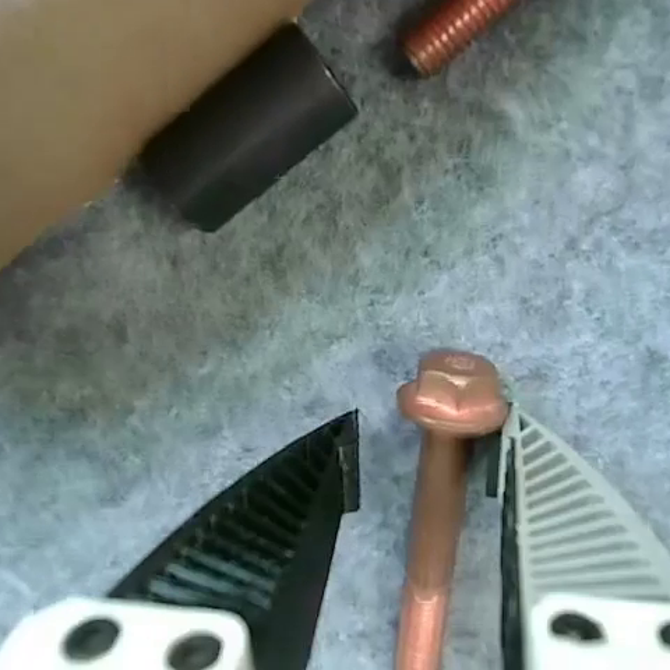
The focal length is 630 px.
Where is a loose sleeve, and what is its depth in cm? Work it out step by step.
Position in the image: (243, 127)
Opposite edges: (165, 203), (326, 65)
Span in the image = √((326 - 165)² + (203 - 65)²) = 212 px
Actual span ≈ 3.4 cm
Depth = focal length · actual span / span in the image = 630 · 3.4 / 212 = 10.1 cm
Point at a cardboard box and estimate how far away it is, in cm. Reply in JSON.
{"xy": [69, 98], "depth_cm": 7.8}
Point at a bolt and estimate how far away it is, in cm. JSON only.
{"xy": [436, 545], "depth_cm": 12.4}
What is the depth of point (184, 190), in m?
0.103
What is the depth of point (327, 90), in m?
0.099
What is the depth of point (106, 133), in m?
0.094
